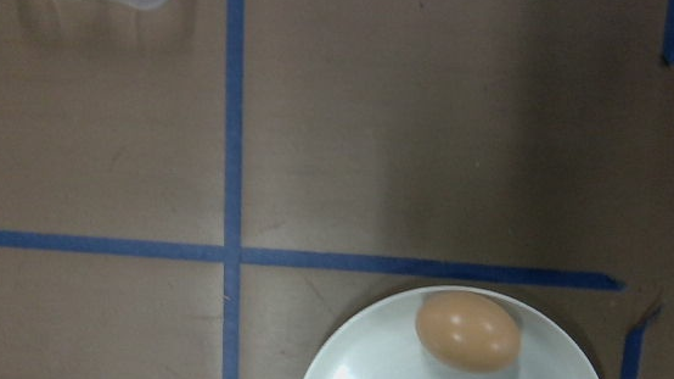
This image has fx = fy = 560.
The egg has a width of 5.9 cm.
